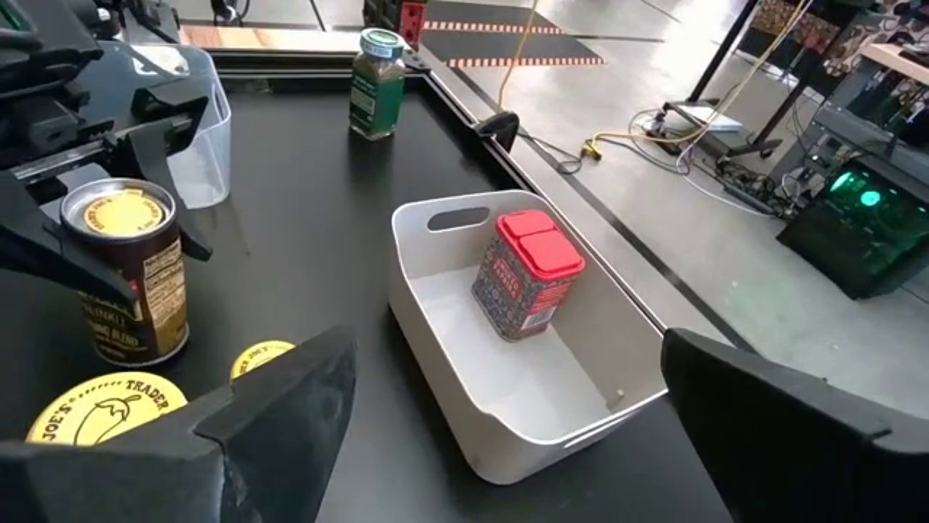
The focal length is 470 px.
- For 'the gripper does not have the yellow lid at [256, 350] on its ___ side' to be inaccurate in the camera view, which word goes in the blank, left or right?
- Left
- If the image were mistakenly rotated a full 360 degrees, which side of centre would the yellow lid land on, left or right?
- Left
